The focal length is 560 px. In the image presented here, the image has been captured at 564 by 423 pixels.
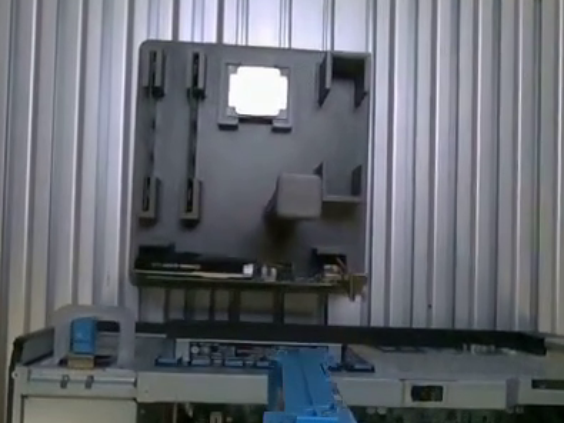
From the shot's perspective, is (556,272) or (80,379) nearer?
(80,379)

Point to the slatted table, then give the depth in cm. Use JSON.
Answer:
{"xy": [533, 123], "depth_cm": 53.4}

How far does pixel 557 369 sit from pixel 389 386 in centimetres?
12.9

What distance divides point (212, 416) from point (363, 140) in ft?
0.895

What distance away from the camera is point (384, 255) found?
508 millimetres

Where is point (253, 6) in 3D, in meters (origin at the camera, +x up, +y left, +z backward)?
(0.184, 0.026, -0.521)

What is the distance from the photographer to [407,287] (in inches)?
19.94

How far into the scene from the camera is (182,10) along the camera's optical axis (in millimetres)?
515

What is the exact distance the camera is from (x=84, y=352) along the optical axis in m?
0.324

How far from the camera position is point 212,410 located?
1.513 ft

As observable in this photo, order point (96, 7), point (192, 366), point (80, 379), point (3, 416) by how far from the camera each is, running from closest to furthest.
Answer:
point (80, 379) < point (192, 366) < point (3, 416) < point (96, 7)

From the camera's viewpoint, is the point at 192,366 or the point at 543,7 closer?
the point at 192,366

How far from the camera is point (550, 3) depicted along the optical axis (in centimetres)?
55.0

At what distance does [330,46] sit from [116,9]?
7.65 inches

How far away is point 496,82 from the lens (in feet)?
1.760

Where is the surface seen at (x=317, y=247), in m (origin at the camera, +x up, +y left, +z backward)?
(-0.031, -0.030, -0.473)

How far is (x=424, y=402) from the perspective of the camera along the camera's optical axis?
1.091ft

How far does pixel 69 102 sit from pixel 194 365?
10.99 inches
